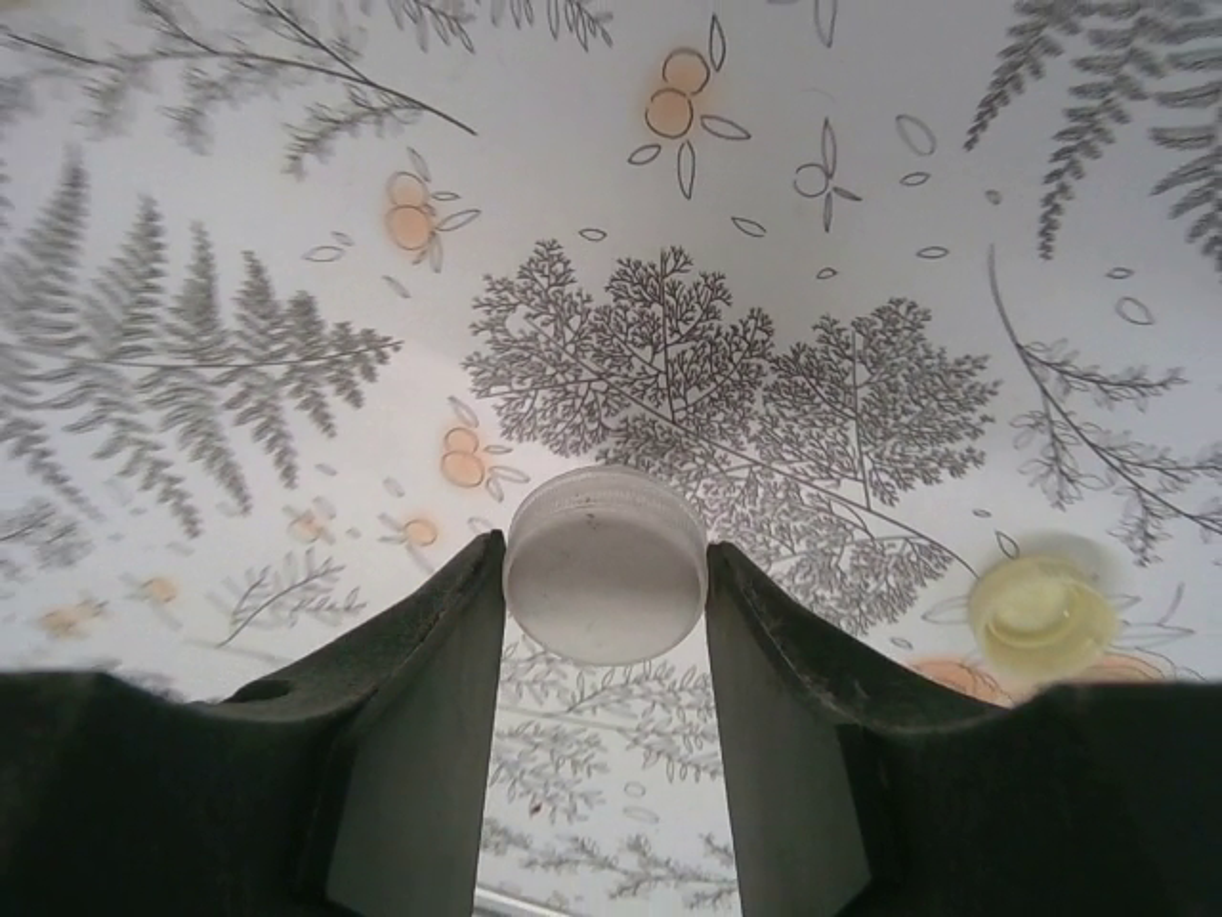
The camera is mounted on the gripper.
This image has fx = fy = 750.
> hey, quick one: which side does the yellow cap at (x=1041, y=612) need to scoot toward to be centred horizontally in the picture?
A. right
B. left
B. left
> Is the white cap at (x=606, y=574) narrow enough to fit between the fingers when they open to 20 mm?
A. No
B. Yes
A. No
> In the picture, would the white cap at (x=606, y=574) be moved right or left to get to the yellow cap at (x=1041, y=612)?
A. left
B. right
B. right
